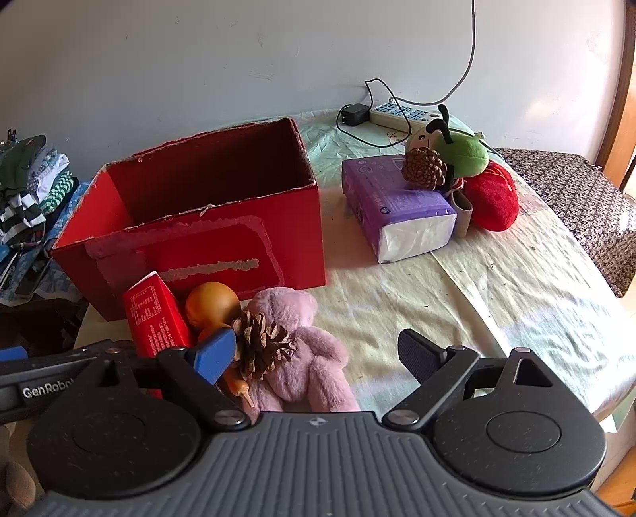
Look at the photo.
Seen from the camera, the green plush at pixel (457, 149) lies at a depth of 324 millimeters.
From where the picture was taken, the red plush at pixel (493, 199) is about 343 millimeters away.
The picture puts the open red cardboard box at pixel (191, 238) at a depth of 251 millimeters.
Straight-line distance, the power strip at pixel (398, 115) to the pink plush bear at pixel (310, 354): 587 millimeters.
The orange gourd at pixel (211, 304) is farther from the camera than the small red carton at pixel (155, 318) by 47 millimeters.
Of the power strip at pixel (398, 115) and the pine cone at pixel (262, 346), the more remote from the camera is the power strip.
The picture puts the pink plush bear at pixel (310, 354) at a depth of 239 millimeters.
